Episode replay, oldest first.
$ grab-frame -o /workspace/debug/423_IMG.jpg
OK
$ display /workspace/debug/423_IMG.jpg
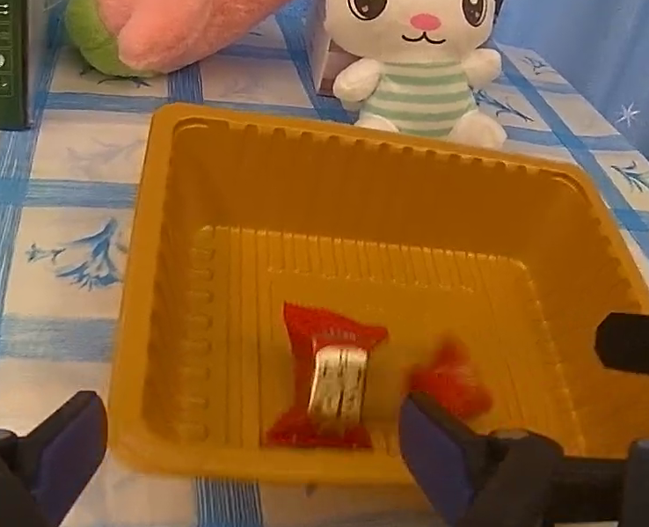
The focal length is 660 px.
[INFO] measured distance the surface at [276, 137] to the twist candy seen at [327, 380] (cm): 14
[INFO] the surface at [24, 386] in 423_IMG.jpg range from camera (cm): 28
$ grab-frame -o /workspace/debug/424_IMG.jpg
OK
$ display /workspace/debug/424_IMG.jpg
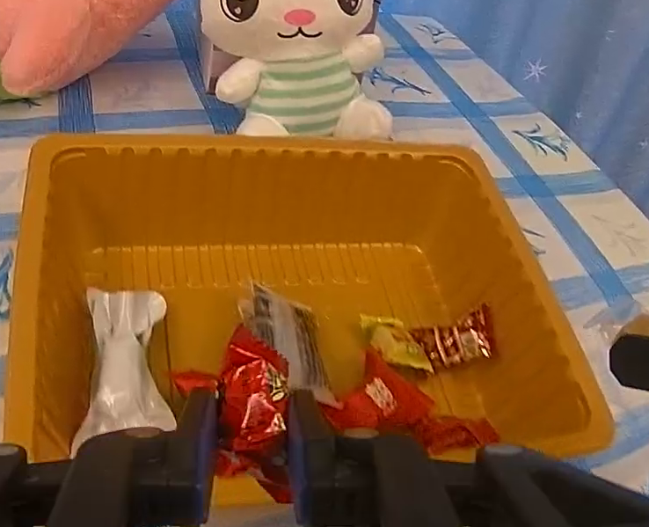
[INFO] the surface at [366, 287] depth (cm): 41
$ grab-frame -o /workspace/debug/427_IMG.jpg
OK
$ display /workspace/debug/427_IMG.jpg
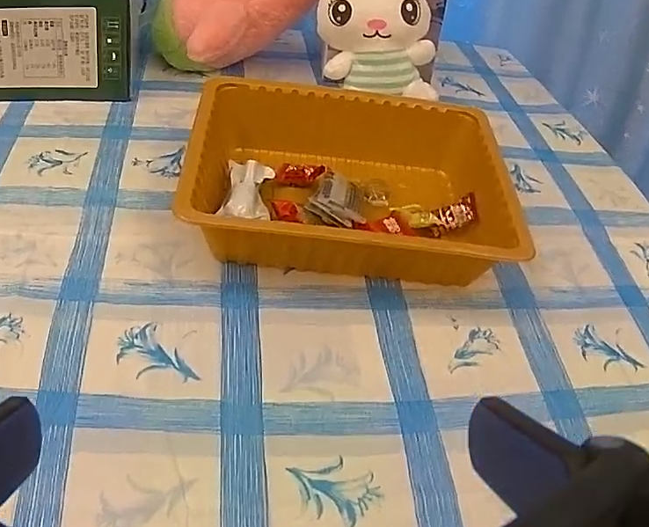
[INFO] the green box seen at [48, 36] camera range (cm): 62
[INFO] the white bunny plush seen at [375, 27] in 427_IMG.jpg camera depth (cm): 66
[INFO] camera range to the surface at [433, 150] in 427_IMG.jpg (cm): 65
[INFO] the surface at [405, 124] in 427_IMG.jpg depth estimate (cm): 63
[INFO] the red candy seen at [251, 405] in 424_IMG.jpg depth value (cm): 15
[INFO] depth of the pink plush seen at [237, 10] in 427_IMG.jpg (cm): 71
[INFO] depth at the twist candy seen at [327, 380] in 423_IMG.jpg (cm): 29
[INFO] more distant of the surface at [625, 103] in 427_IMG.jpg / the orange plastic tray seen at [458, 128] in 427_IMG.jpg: surface at [625, 103] in 427_IMG.jpg
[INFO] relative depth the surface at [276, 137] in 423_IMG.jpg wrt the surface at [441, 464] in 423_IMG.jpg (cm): 25
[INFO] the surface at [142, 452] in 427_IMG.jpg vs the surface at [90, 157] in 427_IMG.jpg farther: surface at [90, 157] in 427_IMG.jpg
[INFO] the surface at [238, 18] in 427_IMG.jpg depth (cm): 70
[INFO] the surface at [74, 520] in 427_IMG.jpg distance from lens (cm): 34
